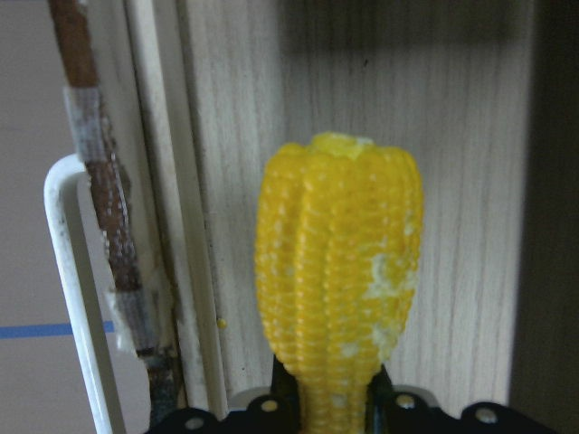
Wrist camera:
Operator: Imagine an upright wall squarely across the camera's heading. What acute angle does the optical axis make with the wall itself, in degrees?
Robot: 17
